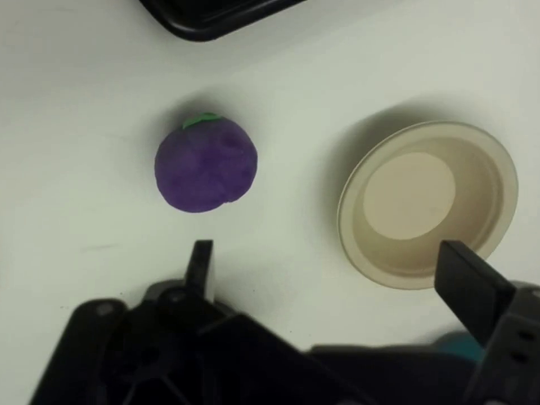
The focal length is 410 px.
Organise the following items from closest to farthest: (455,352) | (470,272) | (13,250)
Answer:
1. (470,272)
2. (13,250)
3. (455,352)

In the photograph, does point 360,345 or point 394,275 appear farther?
point 360,345

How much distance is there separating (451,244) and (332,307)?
29.9cm

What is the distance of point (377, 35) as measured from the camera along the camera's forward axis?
1.116ft

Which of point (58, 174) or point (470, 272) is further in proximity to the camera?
point (58, 174)

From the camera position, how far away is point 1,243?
35.9 cm

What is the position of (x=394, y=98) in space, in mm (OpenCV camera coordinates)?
(106, -89, 362)

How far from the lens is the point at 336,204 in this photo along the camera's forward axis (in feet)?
1.286

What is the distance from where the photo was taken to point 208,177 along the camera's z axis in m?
0.292

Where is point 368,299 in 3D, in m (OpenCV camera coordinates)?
(0.102, 0.102, 0.440)

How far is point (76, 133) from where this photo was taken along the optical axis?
13.09 inches

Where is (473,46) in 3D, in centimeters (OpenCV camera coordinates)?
(16.8, -12.9, 35.5)

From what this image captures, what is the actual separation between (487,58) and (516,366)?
34.2cm

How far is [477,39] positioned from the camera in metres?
0.353

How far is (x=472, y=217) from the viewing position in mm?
388

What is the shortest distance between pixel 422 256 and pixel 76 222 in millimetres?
326

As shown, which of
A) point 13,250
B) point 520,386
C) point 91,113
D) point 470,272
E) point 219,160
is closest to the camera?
point 520,386

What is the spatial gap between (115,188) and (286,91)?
0.169 metres

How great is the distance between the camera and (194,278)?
0.126 meters

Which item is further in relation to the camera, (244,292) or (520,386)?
(244,292)

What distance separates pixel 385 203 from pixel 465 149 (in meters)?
0.082

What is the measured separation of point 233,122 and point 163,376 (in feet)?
0.752

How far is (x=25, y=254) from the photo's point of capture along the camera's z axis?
36.6cm
